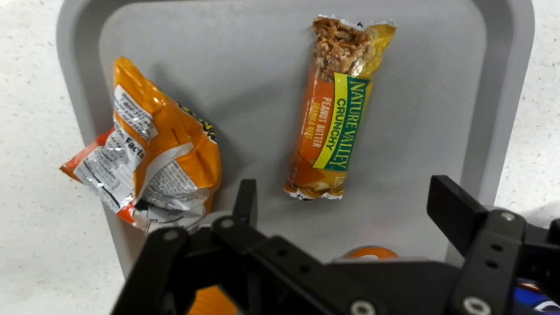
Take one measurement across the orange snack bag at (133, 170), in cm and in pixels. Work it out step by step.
Actual span: about 8.8 cm
Opposite edges: (105, 206), (185, 107)
Span in pixels = sqrt((185 - 105)^2 + (206 - 107)^2) = 127 px
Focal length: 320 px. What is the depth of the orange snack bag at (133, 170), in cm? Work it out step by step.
Depth = focal length * actual span / span in pixels = 320 * 8.8 / 127 = 22.2 cm
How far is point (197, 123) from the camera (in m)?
0.217
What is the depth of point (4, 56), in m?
0.234
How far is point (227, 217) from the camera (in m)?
0.118
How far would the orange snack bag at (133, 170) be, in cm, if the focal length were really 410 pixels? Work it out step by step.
Depth = focal length * actual span / span in pixels = 410 * 8.8 / 127 = 28.4 cm
